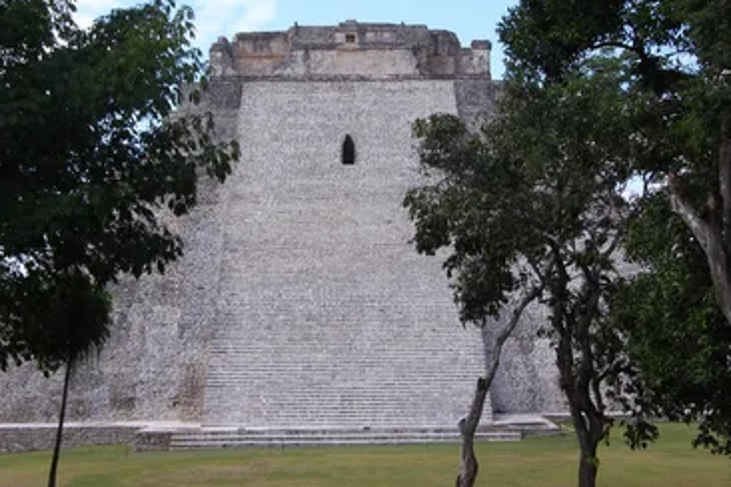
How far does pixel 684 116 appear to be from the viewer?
801 centimetres

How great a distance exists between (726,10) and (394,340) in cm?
2006

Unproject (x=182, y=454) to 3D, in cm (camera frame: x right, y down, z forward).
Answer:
(-328, 379, 2166)

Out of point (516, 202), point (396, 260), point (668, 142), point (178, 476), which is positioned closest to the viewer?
point (668, 142)

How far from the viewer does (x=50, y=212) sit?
7.81 meters

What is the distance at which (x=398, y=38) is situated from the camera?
4335 cm

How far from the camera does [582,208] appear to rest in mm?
10796

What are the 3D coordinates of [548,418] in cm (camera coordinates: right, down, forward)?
(381, 364, 2521)

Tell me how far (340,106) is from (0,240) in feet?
100

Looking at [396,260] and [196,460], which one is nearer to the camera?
[196,460]

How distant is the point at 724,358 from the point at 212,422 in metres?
16.1

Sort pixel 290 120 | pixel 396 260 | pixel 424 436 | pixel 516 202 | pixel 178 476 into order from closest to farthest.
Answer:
1. pixel 516 202
2. pixel 178 476
3. pixel 424 436
4. pixel 396 260
5. pixel 290 120

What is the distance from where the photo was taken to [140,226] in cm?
946

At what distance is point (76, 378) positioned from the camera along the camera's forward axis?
88.0 ft

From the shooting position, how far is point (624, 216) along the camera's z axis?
1001 centimetres

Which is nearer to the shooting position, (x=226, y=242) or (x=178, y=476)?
(x=178, y=476)

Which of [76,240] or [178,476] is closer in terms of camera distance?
[76,240]

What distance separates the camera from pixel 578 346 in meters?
11.7

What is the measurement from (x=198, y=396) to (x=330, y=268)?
5.13m

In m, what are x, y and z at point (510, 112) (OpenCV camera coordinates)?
(1.38, -1.25, 11.51)

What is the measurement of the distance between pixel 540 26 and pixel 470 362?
17.1 metres

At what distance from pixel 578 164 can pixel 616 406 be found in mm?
16781

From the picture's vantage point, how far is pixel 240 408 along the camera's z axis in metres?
24.1
